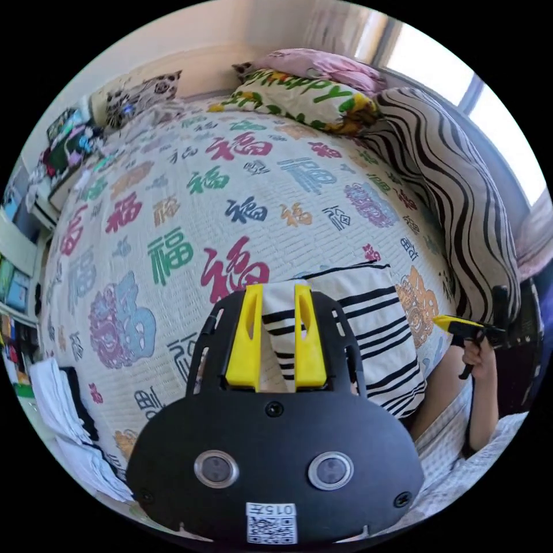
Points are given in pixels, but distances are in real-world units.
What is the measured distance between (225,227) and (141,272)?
0.746 feet

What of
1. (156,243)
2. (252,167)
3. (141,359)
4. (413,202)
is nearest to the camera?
(141,359)

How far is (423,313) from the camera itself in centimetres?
36.8

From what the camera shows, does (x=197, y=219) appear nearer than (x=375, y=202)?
Yes

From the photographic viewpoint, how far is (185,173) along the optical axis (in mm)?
409

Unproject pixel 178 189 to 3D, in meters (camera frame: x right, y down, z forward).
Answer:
(-0.300, -0.277, 0.384)

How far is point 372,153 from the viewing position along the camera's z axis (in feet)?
2.251

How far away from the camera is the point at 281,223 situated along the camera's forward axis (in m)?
0.377

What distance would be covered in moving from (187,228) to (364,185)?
0.621 meters

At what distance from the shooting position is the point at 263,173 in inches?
17.23

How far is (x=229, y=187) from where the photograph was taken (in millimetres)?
399

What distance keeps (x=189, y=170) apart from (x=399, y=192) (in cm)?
89.8

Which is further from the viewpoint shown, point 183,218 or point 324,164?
point 324,164

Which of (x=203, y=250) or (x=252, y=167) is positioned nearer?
(x=203, y=250)

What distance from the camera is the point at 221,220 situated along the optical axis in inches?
14.11

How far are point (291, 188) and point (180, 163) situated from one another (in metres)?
0.428

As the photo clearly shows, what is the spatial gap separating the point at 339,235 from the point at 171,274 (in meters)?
0.410

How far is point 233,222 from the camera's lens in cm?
36.0

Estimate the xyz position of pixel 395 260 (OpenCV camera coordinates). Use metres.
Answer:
(0.345, -0.063, 0.407)

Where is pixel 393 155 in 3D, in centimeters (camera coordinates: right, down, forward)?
(64.5, -71.2, 61.0)

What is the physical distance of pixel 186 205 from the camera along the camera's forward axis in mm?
365

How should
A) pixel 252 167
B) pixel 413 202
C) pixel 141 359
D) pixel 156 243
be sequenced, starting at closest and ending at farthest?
pixel 141 359 < pixel 156 243 < pixel 252 167 < pixel 413 202

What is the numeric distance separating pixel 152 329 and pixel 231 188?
1.321ft
